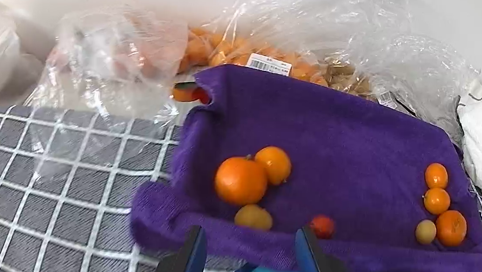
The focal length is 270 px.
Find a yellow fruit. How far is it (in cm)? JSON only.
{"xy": [253, 218], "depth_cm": 19.9}
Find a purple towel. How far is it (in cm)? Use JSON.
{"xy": [344, 131], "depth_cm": 32.2}
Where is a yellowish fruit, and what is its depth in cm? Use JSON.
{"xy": [426, 232], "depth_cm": 22.5}
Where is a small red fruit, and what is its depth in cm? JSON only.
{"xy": [322, 227], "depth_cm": 20.7}
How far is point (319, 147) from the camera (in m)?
0.294
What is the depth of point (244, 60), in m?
0.345
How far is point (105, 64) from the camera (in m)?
0.256
